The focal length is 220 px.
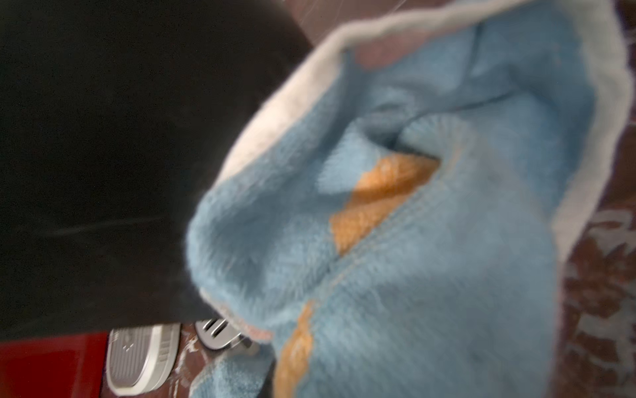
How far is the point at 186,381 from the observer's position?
21.6cm

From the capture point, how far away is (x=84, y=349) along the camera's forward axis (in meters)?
0.31

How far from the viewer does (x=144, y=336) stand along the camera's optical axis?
0.764 feet

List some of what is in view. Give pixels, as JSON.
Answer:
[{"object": "blue-and-orange cloth", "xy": [447, 240]}]

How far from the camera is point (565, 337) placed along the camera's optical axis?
95 mm

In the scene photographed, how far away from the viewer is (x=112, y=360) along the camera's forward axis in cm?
26.0

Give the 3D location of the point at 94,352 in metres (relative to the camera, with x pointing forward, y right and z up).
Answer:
(0.316, -0.306, -0.201)

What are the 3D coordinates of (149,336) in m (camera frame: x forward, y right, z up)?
(0.228, -0.165, -0.129)

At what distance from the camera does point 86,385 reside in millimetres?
298

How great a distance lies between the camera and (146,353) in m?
0.22

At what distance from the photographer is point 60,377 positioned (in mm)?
285

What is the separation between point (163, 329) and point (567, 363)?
29.5 centimetres
